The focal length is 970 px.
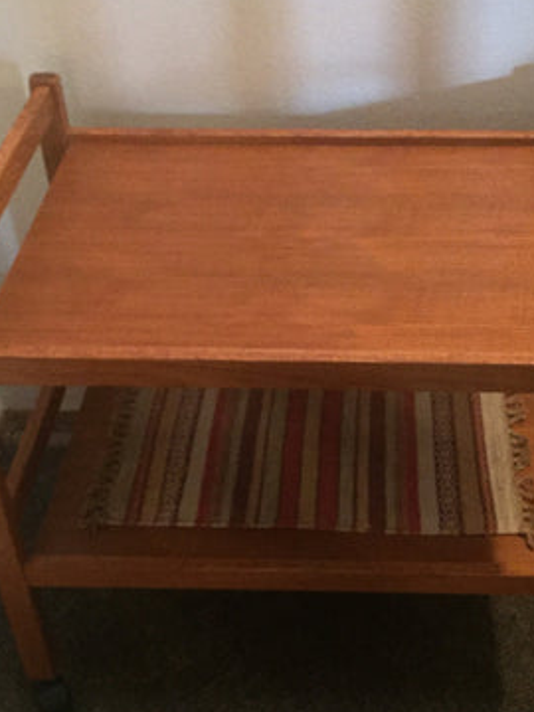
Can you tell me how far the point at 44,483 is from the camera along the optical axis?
5.24 feet

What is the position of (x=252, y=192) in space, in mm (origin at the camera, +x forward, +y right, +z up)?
(1163, -17, 194)

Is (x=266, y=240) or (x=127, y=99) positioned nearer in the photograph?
(x=266, y=240)

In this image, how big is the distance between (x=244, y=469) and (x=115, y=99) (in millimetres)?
527

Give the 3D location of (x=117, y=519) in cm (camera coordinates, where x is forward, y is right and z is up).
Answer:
(119, -18, -20)

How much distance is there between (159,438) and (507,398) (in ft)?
1.56

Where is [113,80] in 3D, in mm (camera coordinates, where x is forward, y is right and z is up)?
(1310, -203, 366)

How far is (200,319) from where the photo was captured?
0.97 metres

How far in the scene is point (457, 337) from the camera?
0.93 m

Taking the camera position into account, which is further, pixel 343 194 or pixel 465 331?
pixel 343 194

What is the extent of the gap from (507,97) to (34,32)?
625mm

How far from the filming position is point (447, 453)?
125 cm

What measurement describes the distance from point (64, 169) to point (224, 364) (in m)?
0.44

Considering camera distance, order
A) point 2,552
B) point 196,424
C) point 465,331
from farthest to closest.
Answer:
1. point 196,424
2. point 2,552
3. point 465,331

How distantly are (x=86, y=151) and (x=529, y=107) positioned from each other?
588mm

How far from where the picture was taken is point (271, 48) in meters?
1.27

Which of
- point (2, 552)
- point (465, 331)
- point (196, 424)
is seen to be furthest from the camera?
point (196, 424)

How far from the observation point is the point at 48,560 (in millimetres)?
1144

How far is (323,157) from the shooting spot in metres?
1.22

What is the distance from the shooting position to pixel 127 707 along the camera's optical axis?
1291 mm

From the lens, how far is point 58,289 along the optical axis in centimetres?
103

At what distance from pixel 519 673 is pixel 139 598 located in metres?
0.55
